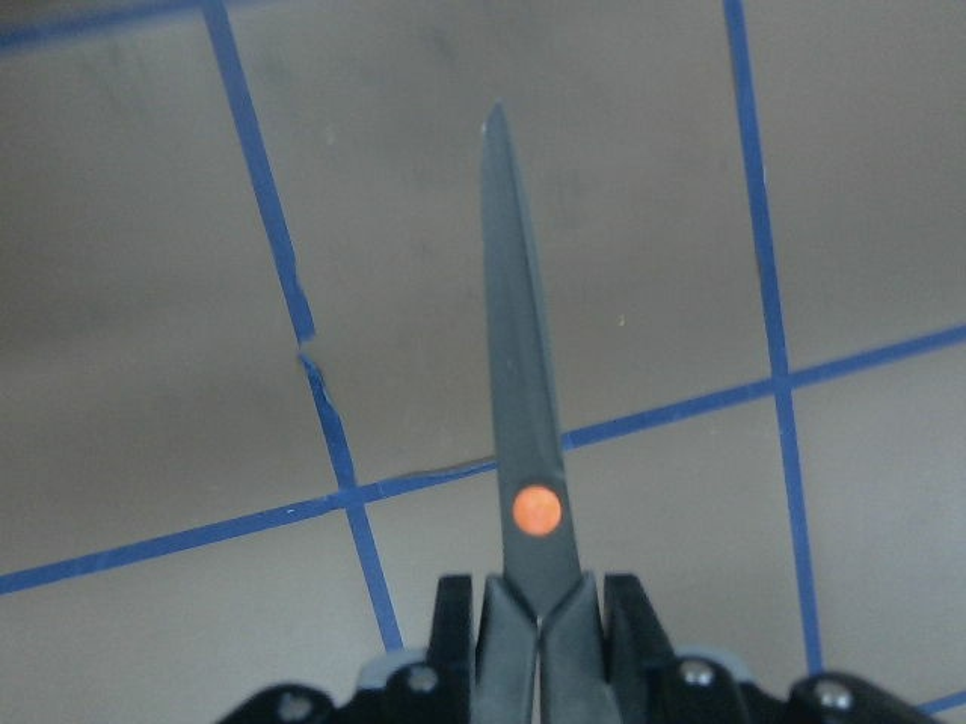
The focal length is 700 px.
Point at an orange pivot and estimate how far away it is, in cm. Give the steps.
Position in the image: (538, 512)
Opposite edges: (514, 499), (559, 521)
Span in pixels = √((559 - 514)² + (521 - 499)²) = 50 px
True span ≈ 1.0 cm
Distance = focal length × true span / span in pixels = 700 × 1.0 / 50 = 14.0 cm
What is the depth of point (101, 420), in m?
0.34
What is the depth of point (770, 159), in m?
0.36
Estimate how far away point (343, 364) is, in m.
0.35
